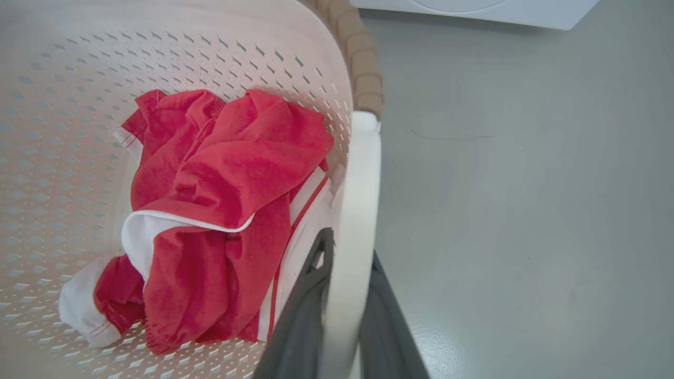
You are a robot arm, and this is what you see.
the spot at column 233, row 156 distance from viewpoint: 14.8 centimeters
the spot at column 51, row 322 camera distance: 17.0 centimeters
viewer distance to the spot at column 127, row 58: 17.4 centimeters
